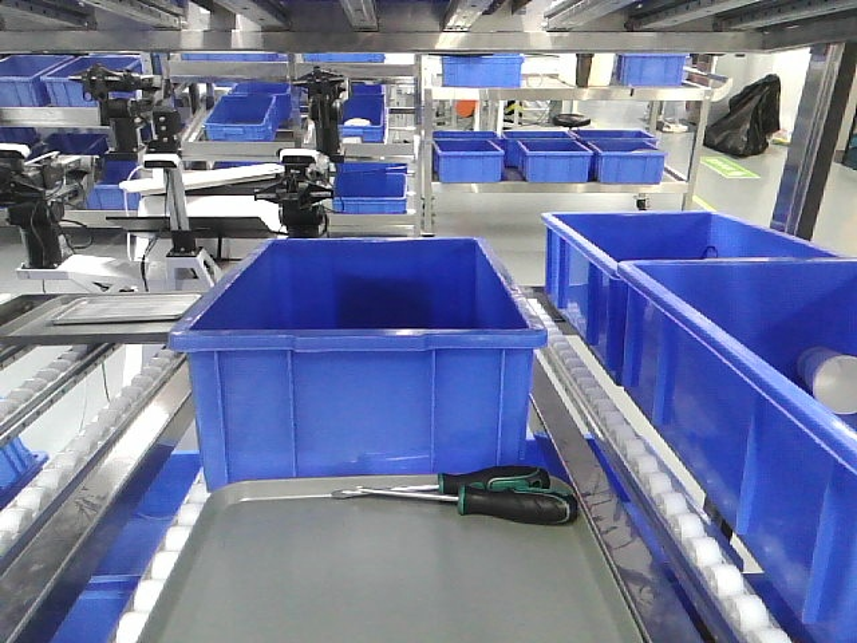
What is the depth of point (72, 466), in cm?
72.7
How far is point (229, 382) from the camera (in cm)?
62.8
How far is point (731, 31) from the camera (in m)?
1.110
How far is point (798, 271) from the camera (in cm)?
83.7
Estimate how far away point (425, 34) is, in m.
1.111
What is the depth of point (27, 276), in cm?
149.8
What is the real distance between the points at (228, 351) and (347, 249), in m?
0.456
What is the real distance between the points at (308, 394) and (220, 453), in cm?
11.1
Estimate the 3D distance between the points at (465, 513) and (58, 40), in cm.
100.7
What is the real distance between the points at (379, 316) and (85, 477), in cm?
49.5
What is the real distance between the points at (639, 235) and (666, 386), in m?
0.636
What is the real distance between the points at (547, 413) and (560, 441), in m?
0.071
